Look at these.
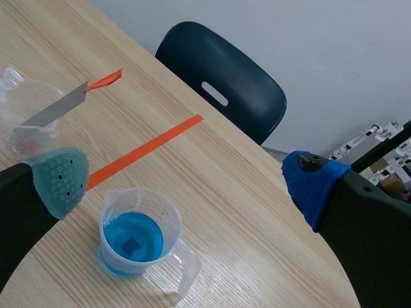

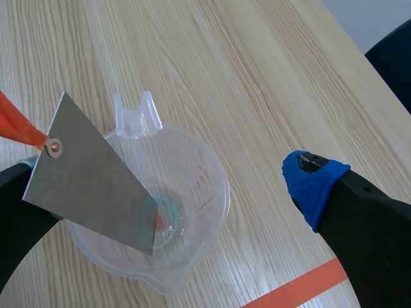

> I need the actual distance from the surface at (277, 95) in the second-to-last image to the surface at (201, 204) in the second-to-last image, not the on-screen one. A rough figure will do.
approx. 42 cm
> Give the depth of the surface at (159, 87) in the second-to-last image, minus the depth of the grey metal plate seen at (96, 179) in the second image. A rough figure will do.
49 cm
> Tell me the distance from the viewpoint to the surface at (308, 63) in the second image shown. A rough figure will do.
approx. 36 cm
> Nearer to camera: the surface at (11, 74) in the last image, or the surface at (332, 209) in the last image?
the surface at (332, 209) in the last image
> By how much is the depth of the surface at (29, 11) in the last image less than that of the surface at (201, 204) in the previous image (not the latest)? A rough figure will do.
15 cm
